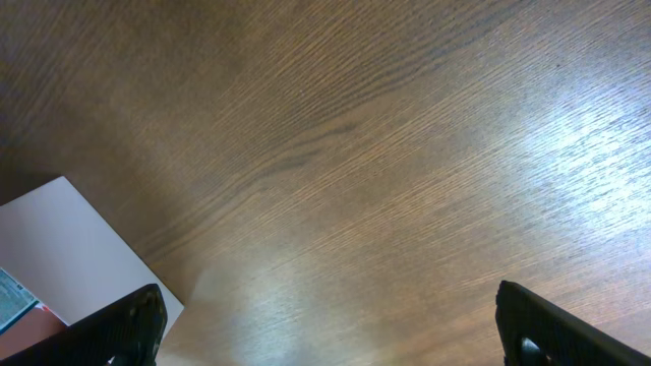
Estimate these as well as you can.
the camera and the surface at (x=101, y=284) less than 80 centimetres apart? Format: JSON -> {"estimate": true}
